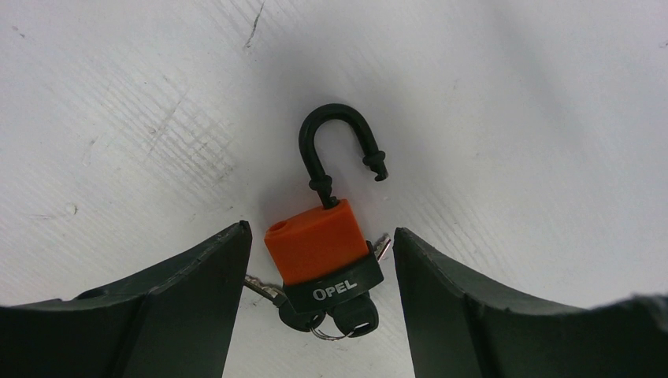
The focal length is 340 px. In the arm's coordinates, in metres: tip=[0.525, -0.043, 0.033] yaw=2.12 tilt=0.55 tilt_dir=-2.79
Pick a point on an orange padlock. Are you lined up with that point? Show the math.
Orange padlock: pixel (318, 247)
Spot straight below the gripper: (320, 231)
Offset right in the picture ~ -0.002 m
Offset up in the picture ~ -0.005 m
Picture right, in the arm's axes = (cos(yaw), sin(yaw)) = (cos(2.12), sin(2.12)) = (-0.522, 0.853)
Picture up, in the arm's axes = (-sin(yaw), cos(yaw)) = (-0.853, -0.522)
Move = offset right * picture right + offset up * picture up = -0.002 * (-0.522, 0.853) + (-0.005) * (-0.853, -0.522) = (0.005, 0.001) m
Target = tip + move = (0.525, -0.043) + (0.005, 0.001) = (0.530, -0.042) m
Length of the move = sqrt(0.005**2 + 0.001**2) = 0.005 m
Lined up (within 0.02 m)? 0.005 < 0.02, so yes
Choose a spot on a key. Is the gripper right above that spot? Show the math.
Key: pixel (300, 322)
Spot straight below the gripper: (320, 231)
Offset right in the picture ~ -0.011 m
Offset up in the picture ~ -0.056 m
Picture right, in the arm's axes = (cos(yaw), sin(yaw)) = (cos(2.12), sin(2.12)) = (-0.522, 0.853)
Picture up, in the arm's axes = (-sin(yaw), cos(yaw)) = (-0.853, -0.522)
Move = offset right * picture right + offset up * picture up = -0.011 * (-0.522, 0.853) + (-0.056) * (-0.853, -0.522) = (0.054, 0.020) m
Target = tip + move = (0.525, -0.043) + (0.054, 0.020) = (0.579, -0.023) m
Length of the move = sqrt(0.054**2 + 0.020**2) = 0.058 m
Lined up (within 0.02 m)? 0.058 >= 0.02, so no
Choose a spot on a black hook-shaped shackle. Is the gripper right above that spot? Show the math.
Black hook-shaped shackle: pixel (330, 112)
Spot straight below the gripper: (320, 231)
Offset right in the picture ~ 0.005 m
Offset up in the picture ~ 0.050 m
Picture right, in the arm's axes = (cos(yaw), sin(yaw)) = (cos(2.12), sin(2.12)) = (-0.522, 0.853)
Picture up, in the arm's axes = (-sin(yaw), cos(yaw)) = (-0.853, -0.522)
Move = offset right * picture right + offset up * picture up = 0.005 * (-0.522, 0.853) + 0.050 * (-0.853, -0.522) = (-0.045, -0.022) m
Target = tip + move = (0.525, -0.043) + (-0.045, -0.022) = (0.480, -0.065) m
Length of the move = sqrt((-0.045)**2 + (-0.022)**2) = 0.050 m
Lined up (within 0.02 m)? 0.050 >= 0.02, so no
